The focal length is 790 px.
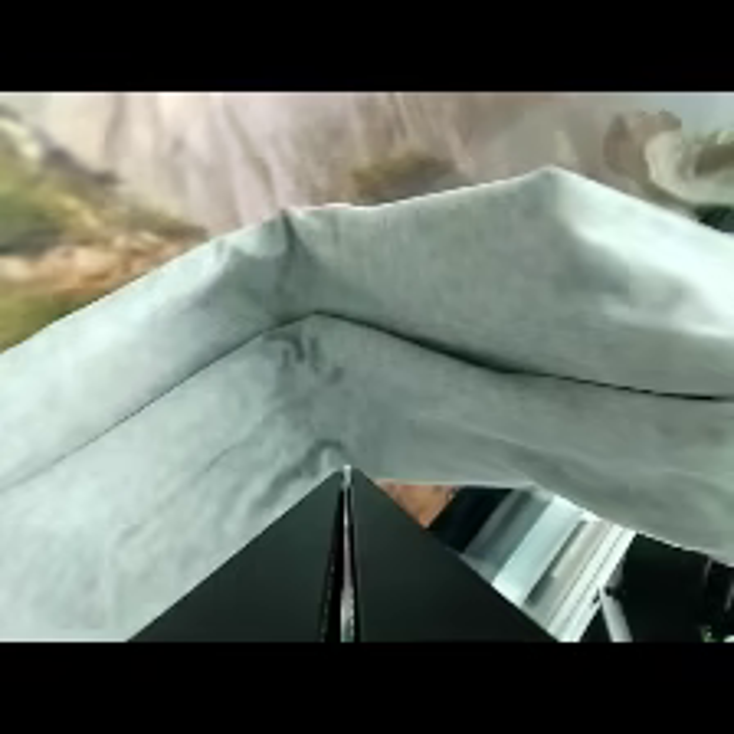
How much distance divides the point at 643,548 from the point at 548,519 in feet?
0.404

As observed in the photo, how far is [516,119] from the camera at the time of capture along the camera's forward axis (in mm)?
562

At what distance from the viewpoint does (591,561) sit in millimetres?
706

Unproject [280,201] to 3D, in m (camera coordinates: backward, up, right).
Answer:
(-0.416, 0.094, -0.033)

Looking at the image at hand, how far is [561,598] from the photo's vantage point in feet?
2.231

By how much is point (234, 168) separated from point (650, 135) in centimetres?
47.3

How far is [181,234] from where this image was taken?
1.223ft

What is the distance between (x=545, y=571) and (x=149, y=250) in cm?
45.3

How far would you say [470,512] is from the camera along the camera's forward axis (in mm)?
609

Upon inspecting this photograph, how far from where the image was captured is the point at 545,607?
667mm

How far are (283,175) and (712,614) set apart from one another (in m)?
0.522

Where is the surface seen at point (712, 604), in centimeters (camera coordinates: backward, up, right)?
(-66.2, -19.0, 31.2)

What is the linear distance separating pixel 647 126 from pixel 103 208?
0.537m

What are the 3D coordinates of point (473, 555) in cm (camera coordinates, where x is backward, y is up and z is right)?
(-61.2, -13.7, 10.2)

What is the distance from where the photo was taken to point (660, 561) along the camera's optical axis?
69.6 centimetres

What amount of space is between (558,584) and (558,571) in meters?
0.012

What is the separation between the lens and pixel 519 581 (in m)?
0.630

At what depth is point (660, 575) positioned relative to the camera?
0.692 meters
